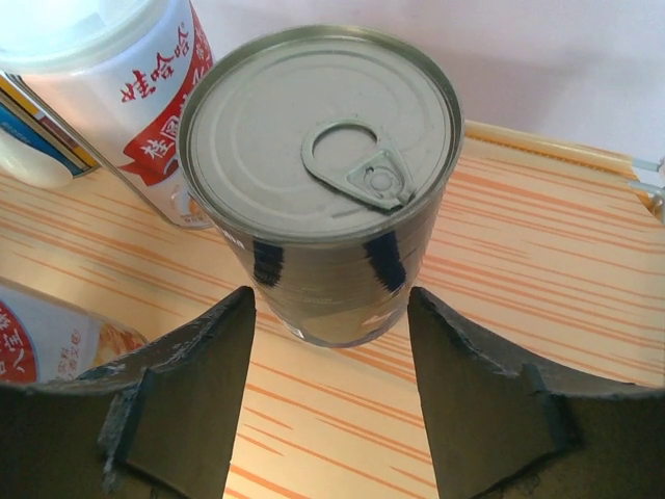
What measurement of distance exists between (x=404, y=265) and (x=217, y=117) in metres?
0.068

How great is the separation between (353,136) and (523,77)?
1.132 ft

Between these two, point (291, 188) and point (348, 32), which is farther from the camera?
point (348, 32)

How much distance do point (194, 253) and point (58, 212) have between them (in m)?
0.086

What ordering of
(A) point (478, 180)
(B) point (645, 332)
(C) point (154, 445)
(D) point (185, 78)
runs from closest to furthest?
1. (C) point (154, 445)
2. (D) point (185, 78)
3. (B) point (645, 332)
4. (A) point (478, 180)

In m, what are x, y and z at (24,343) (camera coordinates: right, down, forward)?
(-0.086, 0.026, 0.111)

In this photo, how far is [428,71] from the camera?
0.379ft

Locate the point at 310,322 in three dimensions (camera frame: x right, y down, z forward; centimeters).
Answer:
(-0.9, 2.7, 14.8)

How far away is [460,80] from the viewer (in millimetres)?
402

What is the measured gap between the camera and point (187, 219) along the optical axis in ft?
0.671

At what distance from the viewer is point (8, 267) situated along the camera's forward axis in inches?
8.47

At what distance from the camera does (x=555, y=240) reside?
0.195 meters

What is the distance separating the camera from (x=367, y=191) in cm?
9.8

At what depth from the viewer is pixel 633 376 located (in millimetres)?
168

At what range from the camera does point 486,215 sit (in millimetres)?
203

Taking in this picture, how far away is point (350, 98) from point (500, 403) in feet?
0.278

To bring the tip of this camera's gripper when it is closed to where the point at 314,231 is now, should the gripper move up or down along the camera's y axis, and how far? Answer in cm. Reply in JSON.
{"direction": "up", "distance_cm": 2.1}

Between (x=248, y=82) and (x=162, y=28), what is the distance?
0.112ft

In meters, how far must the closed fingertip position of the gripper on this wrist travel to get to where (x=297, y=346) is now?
0.050

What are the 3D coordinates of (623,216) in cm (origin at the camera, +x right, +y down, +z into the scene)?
(14.1, -1.6, 19.7)

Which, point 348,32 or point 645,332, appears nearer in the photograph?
point 348,32

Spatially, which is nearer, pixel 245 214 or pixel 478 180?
pixel 245 214

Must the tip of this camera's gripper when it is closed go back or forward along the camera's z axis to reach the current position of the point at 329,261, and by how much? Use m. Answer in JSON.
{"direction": "back", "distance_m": 0.049}

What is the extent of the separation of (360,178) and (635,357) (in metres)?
0.155

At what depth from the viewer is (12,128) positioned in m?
0.185

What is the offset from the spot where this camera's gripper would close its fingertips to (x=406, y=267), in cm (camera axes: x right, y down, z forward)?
(2.4, -1.1, -2.4)

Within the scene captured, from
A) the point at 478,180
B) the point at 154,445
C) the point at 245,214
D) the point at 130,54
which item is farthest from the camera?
the point at 478,180
